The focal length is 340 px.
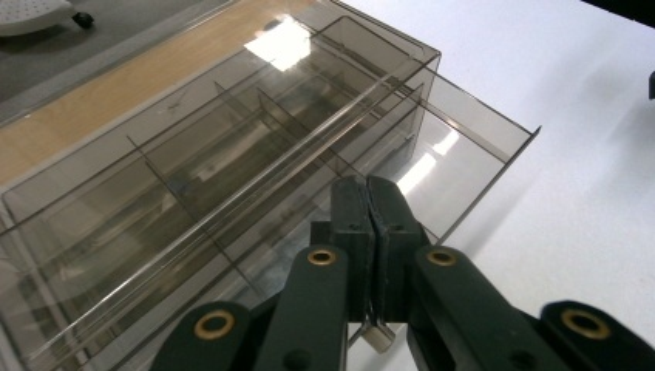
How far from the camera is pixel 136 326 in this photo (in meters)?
0.136

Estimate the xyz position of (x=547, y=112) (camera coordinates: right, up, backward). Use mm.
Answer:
(195, 65, -295)

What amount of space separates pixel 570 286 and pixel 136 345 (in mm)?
254

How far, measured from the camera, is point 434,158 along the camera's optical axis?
0.275 meters

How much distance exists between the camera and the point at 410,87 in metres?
0.183

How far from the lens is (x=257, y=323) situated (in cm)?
6.4

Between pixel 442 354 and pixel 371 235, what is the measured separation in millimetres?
29

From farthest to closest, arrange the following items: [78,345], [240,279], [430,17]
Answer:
[430,17] → [240,279] → [78,345]

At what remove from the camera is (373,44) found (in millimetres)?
204

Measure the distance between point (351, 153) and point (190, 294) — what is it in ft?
0.341

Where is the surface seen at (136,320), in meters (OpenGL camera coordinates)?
(-0.077, -0.054, -0.133)

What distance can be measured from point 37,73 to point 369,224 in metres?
1.697

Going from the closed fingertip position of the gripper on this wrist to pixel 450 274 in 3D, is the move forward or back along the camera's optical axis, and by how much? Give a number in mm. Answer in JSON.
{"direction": "back", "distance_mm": 47}

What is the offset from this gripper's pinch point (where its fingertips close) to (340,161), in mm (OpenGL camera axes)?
(-3, 20, -63)

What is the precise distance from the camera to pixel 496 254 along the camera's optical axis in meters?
0.232

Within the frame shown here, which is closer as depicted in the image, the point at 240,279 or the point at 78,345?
the point at 78,345

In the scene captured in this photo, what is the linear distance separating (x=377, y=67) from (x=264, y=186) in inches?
4.59

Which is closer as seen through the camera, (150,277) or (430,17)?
(150,277)

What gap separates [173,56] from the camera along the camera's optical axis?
1.238ft

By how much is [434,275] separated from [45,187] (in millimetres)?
239

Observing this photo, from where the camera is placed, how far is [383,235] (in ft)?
0.260

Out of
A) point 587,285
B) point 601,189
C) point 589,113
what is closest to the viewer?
point 587,285

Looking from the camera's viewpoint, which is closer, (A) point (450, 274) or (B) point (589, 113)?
(A) point (450, 274)

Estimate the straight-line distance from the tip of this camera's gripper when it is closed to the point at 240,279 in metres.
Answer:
0.095

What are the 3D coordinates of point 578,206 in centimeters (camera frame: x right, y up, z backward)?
(18.7, -1.5, -24.8)

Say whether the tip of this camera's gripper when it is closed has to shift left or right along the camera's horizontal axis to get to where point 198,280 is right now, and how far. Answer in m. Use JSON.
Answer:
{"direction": "left", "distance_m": 0.067}

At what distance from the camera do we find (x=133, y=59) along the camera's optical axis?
37.7 centimetres
